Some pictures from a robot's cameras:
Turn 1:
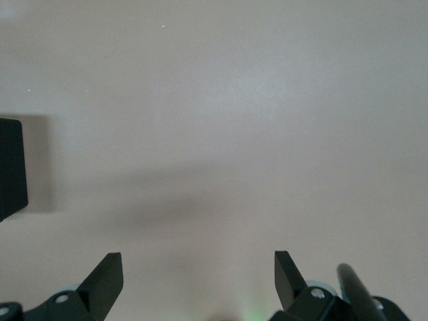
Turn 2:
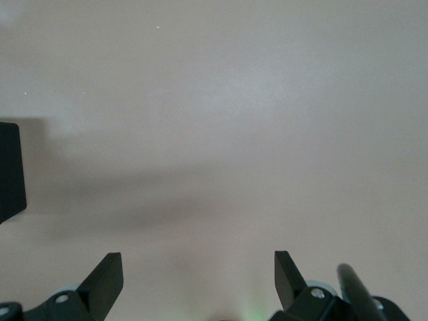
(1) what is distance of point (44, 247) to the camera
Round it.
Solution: 0.69 meters
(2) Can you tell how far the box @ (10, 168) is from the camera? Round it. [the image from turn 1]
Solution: 0.59 meters
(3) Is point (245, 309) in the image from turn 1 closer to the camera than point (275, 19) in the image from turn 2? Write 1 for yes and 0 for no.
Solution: 0
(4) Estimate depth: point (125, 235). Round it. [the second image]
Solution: 0.69 meters
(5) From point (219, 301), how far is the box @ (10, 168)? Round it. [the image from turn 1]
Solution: 0.62 meters
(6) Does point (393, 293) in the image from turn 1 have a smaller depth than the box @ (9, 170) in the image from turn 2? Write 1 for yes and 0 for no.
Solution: 0
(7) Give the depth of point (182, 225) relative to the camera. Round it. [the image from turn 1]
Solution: 0.68 meters
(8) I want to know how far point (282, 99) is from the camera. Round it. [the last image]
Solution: 0.64 meters
